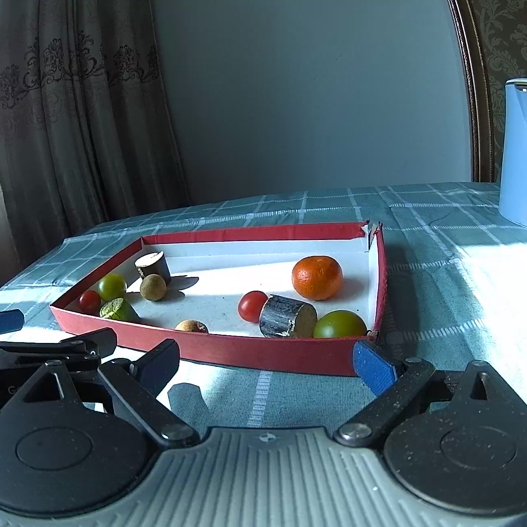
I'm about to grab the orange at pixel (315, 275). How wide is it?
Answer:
Looks like 1.8 inches.
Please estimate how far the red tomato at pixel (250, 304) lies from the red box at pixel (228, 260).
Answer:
5.2 inches
